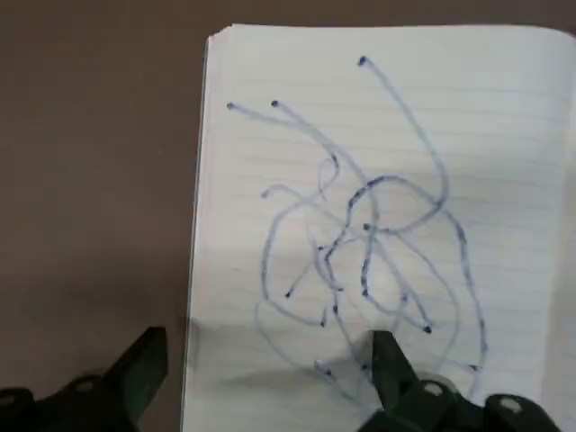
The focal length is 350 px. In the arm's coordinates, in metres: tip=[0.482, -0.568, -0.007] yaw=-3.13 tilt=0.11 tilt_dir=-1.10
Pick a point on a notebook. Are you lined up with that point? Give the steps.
Notebook: pixel (387, 175)
Where the gripper would land: (271, 334)
Error right in the picture: about 0.048 m
Error up in the picture: about 0.068 m
Picture right, in the arm's axes = (cos(yaw), sin(yaw)) = (cos(-3.13), sin(-3.13)) = (-1.000, -0.012)
Picture up, in the arm's axes = (-sin(yaw), cos(yaw)) = (0.012, -1.000)
Move = error right * picture right + error up * picture up = 0.048 * (-1.000, -0.012) + 0.068 * (0.012, -1.000) = (-0.047, -0.069) m
Target = tip + move = (0.482, -0.568) + (-0.047, -0.069) = (0.435, -0.637) m
Distance to move = sqrt((-0.047)^2 + (-0.069)^2) = 0.083 m
Lined up (within 0.02 m)? 0.083 >= 0.02, so no
